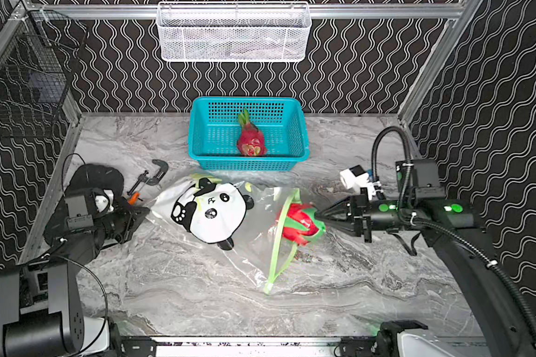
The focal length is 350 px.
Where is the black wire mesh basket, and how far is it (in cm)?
(25, 81), 96.7 cm
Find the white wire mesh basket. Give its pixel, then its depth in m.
(257, 31), 1.036 m
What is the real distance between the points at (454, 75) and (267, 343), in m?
0.908
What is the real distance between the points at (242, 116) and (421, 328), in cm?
74.0
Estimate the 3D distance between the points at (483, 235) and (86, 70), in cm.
110.5
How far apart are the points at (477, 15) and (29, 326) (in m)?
1.199
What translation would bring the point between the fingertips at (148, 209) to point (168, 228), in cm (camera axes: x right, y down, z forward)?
5.4, 4.8, -1.0
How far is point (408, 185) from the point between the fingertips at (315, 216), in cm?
17.7
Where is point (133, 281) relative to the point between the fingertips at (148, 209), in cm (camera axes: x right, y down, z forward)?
-2.9, 17.3, -4.4
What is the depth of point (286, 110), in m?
1.141
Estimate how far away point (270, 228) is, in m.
0.747
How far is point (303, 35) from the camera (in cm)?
88.7
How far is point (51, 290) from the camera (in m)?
0.455
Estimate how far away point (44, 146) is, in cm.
108.4
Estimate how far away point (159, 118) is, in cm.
122.2
